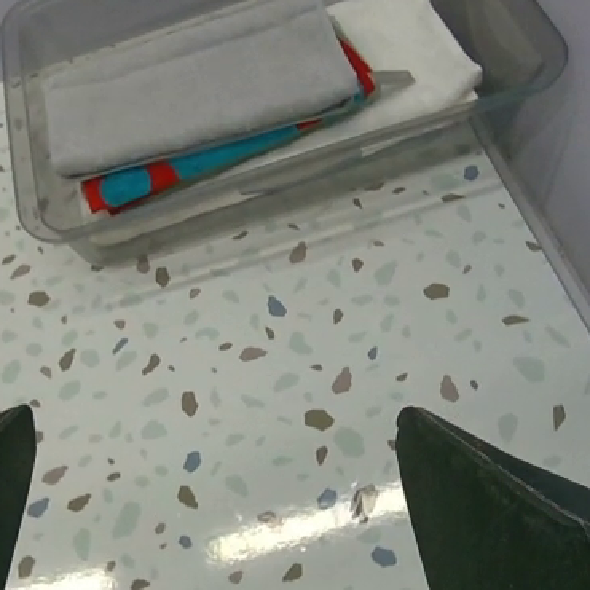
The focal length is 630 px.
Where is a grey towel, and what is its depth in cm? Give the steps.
Location: (265, 66)
Opposite edges: (49, 137), (337, 41)
Span in the image = sqrt((337 - 49)^2 + (137 - 41)^2) = 304 px
True span: about 25.0 cm
Distance = focal length * true span / span in the image = 630 * 25.0 / 304 = 51.8 cm
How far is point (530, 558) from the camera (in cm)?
8.6
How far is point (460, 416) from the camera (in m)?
0.435
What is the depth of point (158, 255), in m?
0.545
